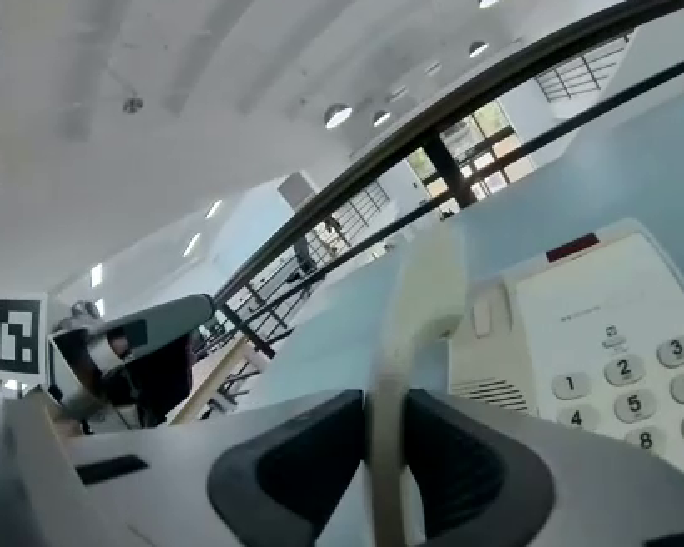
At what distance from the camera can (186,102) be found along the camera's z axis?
121.08 inches

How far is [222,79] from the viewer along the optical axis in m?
3.116

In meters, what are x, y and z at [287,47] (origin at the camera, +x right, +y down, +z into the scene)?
(-1.008, -3.507, 3.189)

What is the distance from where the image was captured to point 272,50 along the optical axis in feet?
10.245

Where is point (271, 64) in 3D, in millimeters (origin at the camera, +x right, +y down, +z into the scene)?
(-1283, -3328, 3381)

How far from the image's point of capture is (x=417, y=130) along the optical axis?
627 millimetres

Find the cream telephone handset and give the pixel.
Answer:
[426, 286]

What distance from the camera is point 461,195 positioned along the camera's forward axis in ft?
2.212

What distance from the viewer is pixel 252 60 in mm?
3112

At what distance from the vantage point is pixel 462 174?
2.117ft

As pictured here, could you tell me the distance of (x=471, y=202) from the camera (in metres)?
0.668

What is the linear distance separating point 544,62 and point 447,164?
1.284ft
